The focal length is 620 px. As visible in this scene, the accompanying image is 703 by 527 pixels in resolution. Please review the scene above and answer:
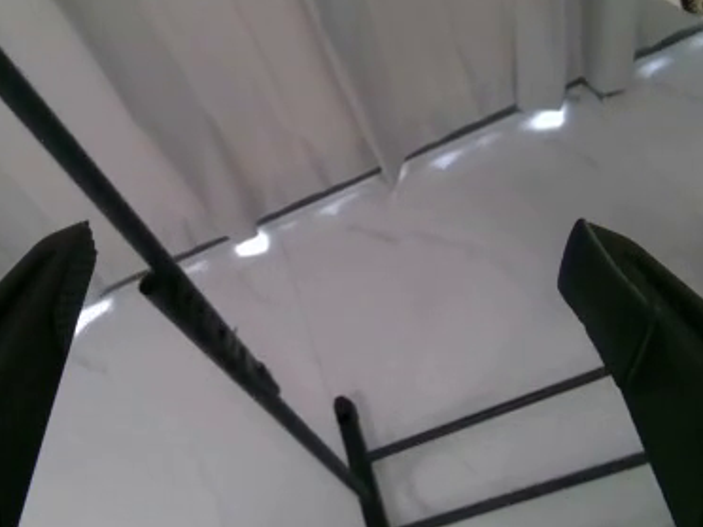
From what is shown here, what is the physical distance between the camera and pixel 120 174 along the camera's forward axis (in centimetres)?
131.8

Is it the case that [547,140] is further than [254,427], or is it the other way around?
[547,140]

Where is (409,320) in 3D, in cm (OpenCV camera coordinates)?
(11.7, 11.9, 131.7)

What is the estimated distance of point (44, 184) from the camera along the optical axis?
127.6 cm

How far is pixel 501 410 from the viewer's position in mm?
1154

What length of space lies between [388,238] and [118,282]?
718 millimetres

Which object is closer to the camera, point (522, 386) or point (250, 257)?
point (522, 386)

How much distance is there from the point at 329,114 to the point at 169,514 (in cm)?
93.3

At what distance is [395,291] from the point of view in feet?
4.480

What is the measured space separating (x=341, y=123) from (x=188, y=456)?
2.694ft

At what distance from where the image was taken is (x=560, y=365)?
46.47 inches

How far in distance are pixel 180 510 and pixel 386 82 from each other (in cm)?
101.9

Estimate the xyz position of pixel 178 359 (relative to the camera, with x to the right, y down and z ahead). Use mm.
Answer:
(-408, 227, 1408)

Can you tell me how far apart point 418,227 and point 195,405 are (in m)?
0.647

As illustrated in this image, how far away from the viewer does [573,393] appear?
1.145 metres

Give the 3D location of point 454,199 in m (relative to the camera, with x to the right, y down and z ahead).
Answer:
(0.235, -0.150, 1.468)

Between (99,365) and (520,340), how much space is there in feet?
3.204

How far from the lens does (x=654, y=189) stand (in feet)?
4.416

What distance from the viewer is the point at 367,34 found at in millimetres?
1291

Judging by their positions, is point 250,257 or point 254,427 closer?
point 254,427

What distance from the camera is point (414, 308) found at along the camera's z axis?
132.7 cm
